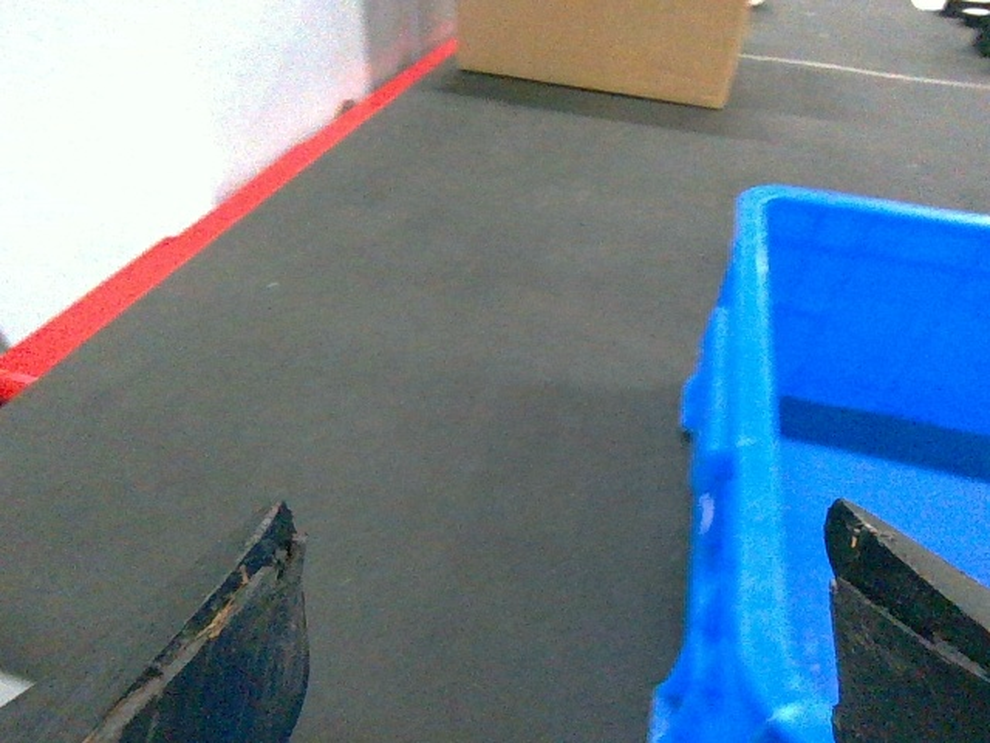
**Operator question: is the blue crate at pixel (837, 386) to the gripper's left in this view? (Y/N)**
N

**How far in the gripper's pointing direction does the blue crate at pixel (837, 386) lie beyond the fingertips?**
Around 314 millimeters forward.

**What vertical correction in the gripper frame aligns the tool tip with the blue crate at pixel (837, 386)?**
Go 161 millimeters down.

